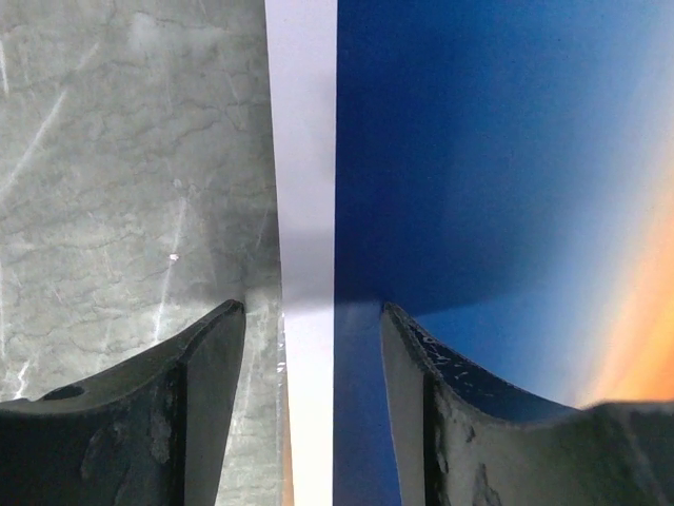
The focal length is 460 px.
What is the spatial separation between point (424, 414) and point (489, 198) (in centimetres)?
7.1

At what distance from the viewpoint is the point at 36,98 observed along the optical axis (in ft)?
0.383

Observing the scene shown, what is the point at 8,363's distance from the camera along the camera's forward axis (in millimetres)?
162

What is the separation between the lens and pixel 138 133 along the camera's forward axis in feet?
0.401

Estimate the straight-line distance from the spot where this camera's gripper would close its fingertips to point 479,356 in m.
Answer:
0.063

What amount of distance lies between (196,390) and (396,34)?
93mm

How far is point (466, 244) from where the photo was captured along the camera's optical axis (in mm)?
138

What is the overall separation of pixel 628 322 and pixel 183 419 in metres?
0.146

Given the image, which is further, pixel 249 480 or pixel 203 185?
pixel 249 480

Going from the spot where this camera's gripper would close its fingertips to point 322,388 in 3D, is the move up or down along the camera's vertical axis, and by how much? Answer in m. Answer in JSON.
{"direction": "down", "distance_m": 0.032}

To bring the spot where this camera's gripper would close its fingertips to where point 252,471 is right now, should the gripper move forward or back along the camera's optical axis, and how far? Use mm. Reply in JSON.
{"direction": "forward", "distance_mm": 52}

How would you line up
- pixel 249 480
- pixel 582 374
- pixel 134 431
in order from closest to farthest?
pixel 134 431, pixel 582 374, pixel 249 480

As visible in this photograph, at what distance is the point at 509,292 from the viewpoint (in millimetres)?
147

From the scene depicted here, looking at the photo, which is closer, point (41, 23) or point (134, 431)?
point (134, 431)

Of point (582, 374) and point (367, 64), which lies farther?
point (582, 374)

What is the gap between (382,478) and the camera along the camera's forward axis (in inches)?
7.66

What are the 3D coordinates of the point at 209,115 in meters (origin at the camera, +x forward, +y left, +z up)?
(0.121, 0.034, 0.037)

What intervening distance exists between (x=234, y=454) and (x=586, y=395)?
0.144m

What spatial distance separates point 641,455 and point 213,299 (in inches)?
5.33

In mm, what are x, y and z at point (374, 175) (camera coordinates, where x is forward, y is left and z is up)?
(127, -10, 21)

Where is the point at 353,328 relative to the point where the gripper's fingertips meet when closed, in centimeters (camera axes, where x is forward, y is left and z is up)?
(0.5, -1.4, -0.7)

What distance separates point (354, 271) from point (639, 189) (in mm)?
86

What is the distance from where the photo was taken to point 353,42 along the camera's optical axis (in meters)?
0.109

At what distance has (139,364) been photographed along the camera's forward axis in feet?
0.293

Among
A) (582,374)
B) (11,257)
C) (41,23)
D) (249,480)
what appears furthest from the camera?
(249,480)

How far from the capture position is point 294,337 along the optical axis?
157 mm

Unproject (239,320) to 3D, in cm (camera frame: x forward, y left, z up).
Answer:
(14.1, 3.0, -2.1)
